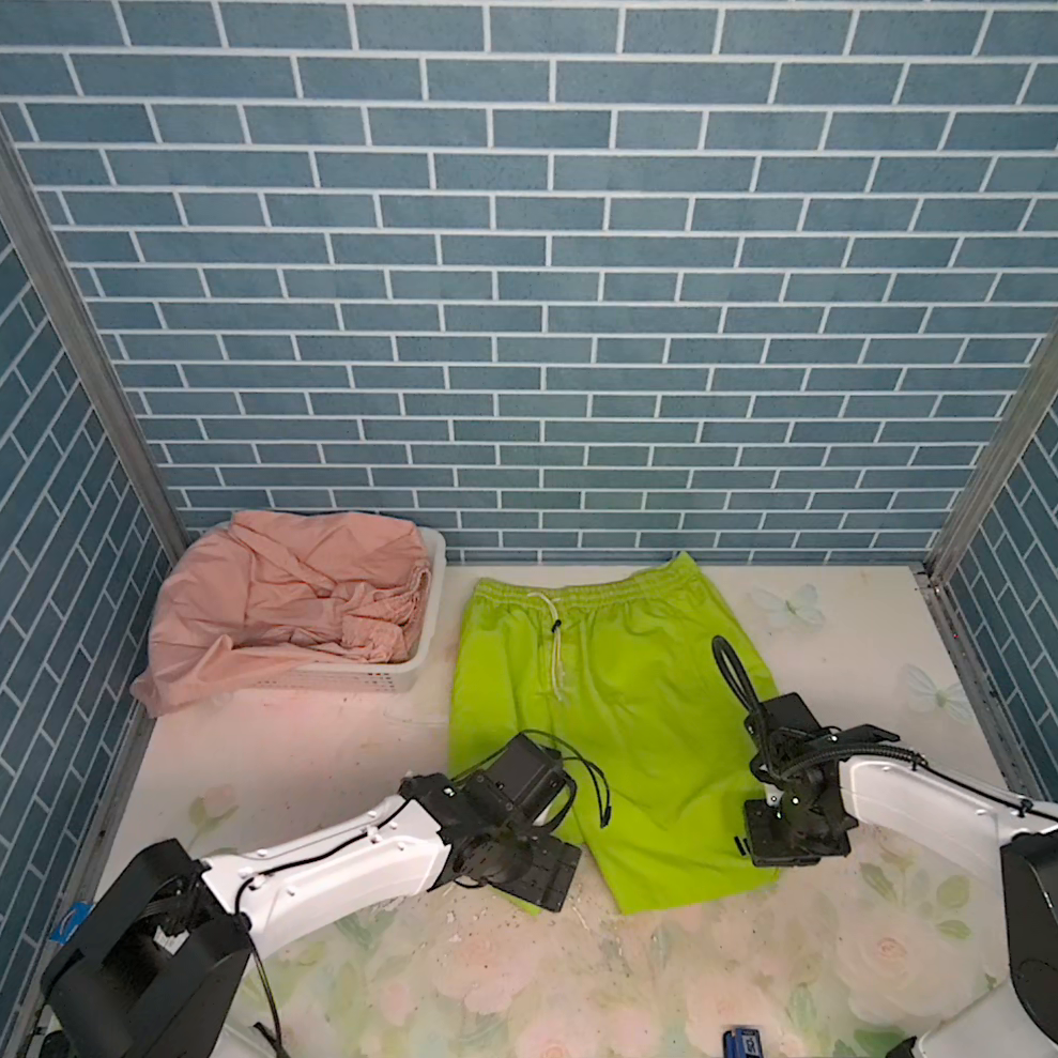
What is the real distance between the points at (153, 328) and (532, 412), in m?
0.491
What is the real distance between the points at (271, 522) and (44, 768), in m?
0.442
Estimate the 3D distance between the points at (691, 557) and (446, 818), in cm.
74.3
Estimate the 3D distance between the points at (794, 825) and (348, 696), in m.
0.609
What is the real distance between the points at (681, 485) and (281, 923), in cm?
88.1
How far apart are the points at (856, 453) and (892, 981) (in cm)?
69.6
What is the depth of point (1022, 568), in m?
1.084
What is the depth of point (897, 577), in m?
1.247
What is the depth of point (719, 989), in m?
0.843
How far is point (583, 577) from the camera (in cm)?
124.2
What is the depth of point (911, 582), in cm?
124.4
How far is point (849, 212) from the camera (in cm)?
87.4
